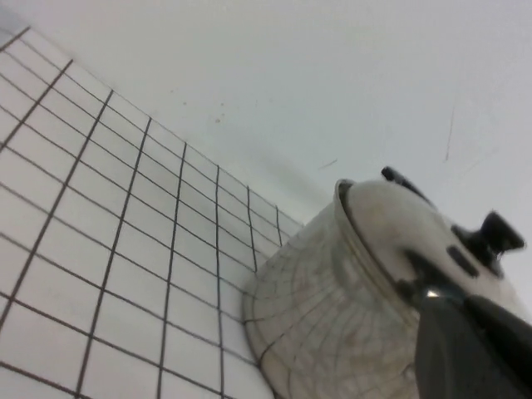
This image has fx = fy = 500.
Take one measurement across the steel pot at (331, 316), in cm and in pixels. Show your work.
Physical size ~ 20.2 cm
Edge pixels: (263, 373), (462, 228)
Size in the image = sqrt((462 - 263)**2 + (373 - 228)**2) = 246 px
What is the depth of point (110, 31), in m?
0.536
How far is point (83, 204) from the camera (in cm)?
38.3
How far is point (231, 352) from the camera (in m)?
0.385
